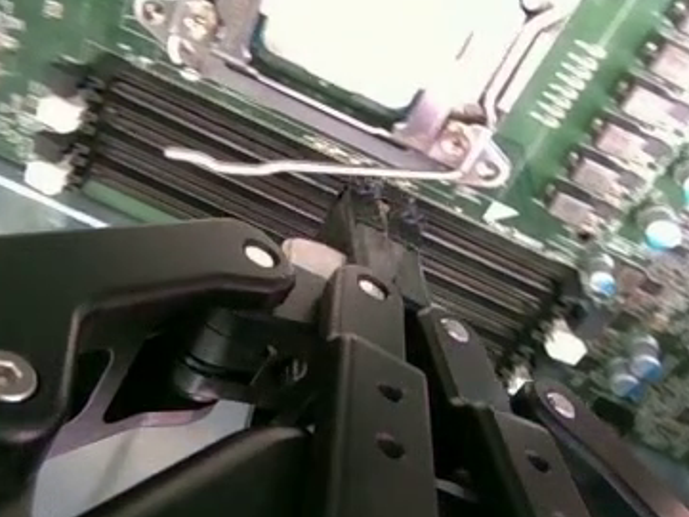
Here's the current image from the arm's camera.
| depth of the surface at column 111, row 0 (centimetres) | 18.9 |
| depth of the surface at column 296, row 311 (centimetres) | 11.3 |
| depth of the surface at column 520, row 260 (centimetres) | 21.1 |
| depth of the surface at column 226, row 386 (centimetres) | 10.9 |
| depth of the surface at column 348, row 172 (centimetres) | 20.2 |
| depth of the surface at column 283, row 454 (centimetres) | 8.3 |
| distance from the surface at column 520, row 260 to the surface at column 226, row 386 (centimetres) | 12.3 |
